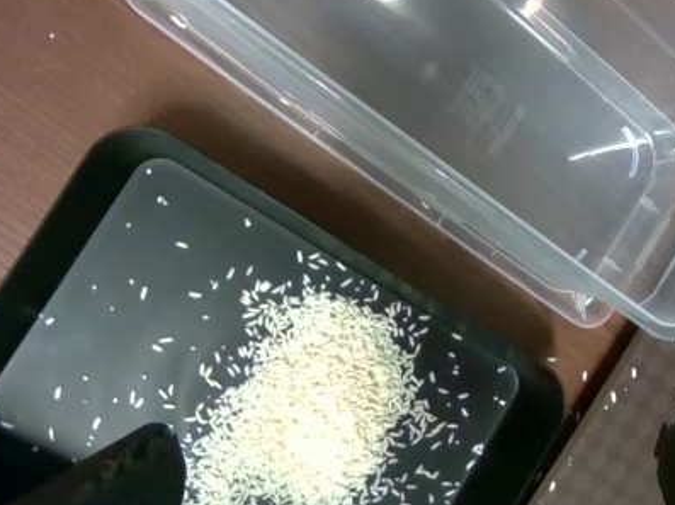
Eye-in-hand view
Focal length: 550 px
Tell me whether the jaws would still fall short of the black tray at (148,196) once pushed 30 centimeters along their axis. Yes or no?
No.
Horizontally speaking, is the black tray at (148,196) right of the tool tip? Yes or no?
No.
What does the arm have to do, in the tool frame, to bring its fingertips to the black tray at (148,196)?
Left by 13.5 centimeters / down by 2.4 centimeters / forward by 19.3 centimeters.
